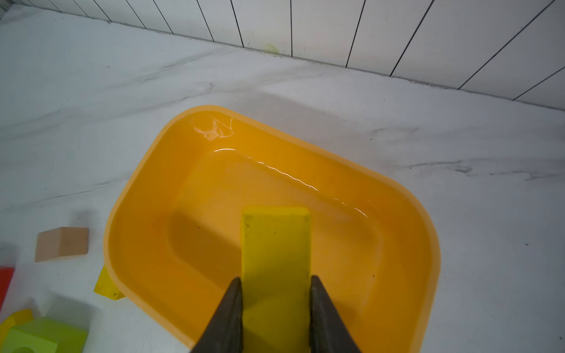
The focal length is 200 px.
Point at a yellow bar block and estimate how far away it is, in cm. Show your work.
Position in the image: (275, 227)
Endpoints: (241, 279), (310, 280)
Apparent size = √((310 − 241)² + (280 − 279)²) = 69 px
Actual size ≈ 2.9 cm
Depth = focal length × actual size / apparent size = 200 × 2.9 / 69 = 8.4 cm
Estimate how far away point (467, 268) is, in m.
0.187
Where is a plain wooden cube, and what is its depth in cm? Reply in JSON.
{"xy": [61, 241], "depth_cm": 21.3}
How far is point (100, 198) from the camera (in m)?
0.251
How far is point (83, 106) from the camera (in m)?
0.293
